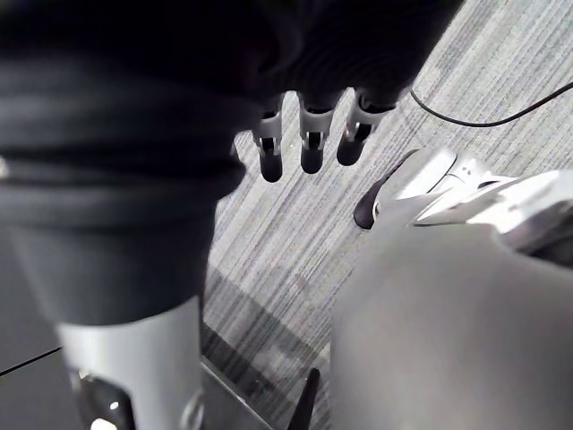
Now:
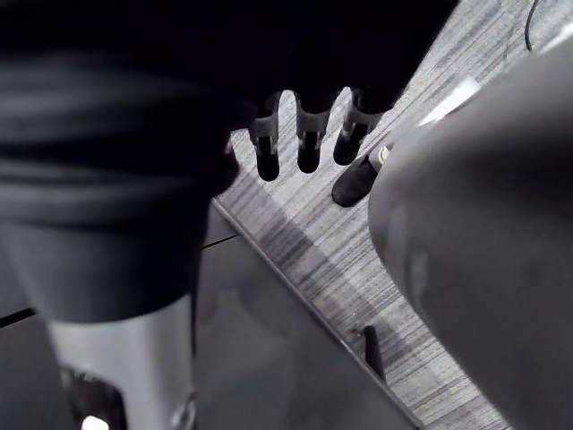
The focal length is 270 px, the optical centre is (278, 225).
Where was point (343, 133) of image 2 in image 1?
on the gripper
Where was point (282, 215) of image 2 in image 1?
[217, 275]
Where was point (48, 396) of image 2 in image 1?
out of view
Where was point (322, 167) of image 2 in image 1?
[240, 227]
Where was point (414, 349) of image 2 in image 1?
hidden
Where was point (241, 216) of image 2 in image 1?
hidden
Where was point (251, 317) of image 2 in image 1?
hidden
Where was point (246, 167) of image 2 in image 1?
hidden
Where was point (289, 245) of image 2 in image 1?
[228, 301]
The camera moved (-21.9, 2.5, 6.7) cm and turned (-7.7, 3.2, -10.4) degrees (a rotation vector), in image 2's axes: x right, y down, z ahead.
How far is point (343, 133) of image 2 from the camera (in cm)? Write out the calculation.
Match in image 1: it moves with the camera, so can't triangulate
Depth by eye ≈ 16.4 cm
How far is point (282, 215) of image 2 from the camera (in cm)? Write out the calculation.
Match in image 1: (217, 275)
Lens distortion: small
With the camera's turn undone = (217, 275) rotated by (7.7, -3.2, 10.4) degrees = (197, 226)
Parallax in x = 197 − 282 = -85 px
Pixels from centre = 197 − 278 = -81 px
Depth = (focal length × move right − pixels from centre × move ahead) ÷ parallax = (270 × (-21.9) − (-81) × 6.7) ÷ (-85) = (-5913 − (-542.7)) ÷ (-85) = -5370.3 ÷ (-85) = 63.2 cm
